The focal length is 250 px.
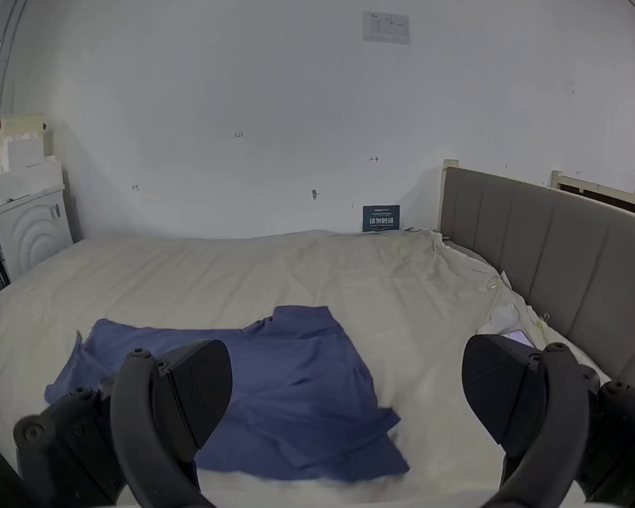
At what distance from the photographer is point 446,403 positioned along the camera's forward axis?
332 millimetres

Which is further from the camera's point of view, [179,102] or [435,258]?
[179,102]

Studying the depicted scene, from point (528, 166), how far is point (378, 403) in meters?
1.43

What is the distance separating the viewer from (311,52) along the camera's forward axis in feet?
2.80

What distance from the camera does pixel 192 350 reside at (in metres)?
0.08

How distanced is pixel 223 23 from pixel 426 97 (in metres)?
1.03

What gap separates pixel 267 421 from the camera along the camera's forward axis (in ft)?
1.08

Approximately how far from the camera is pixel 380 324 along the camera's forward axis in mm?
537

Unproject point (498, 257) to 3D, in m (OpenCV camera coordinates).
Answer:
(0.520, 0.026, 0.608)

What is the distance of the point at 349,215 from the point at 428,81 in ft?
2.42

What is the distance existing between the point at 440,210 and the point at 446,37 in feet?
2.82

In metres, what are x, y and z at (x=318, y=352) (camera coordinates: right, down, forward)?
(-0.002, 0.183, 0.453)

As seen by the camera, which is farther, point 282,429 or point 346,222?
point 346,222

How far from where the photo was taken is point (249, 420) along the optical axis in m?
0.33

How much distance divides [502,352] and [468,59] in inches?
53.83

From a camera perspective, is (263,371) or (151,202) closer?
(263,371)

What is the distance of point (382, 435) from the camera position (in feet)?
0.99

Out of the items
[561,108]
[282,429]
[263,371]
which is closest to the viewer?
[282,429]

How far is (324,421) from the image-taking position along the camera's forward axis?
0.33 m

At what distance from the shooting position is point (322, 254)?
0.91 meters

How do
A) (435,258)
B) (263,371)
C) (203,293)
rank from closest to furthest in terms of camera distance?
(263,371), (203,293), (435,258)

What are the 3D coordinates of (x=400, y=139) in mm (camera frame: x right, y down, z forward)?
(361, -505, 1000)

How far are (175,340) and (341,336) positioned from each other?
0.36 m
